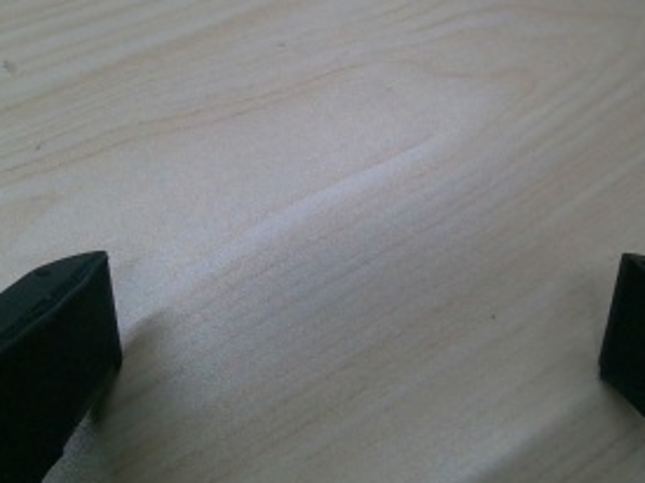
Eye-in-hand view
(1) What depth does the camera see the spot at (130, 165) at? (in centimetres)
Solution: Somewhere near 11.6cm.
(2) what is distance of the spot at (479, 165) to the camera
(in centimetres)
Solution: Its depth is about 11.7cm.
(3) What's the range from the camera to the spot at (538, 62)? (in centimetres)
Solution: The depth is 13.2cm.
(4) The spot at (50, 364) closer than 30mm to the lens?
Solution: no
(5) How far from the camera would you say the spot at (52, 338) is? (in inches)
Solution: Depth: 2.7in.
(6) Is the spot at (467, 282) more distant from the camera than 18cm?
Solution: no
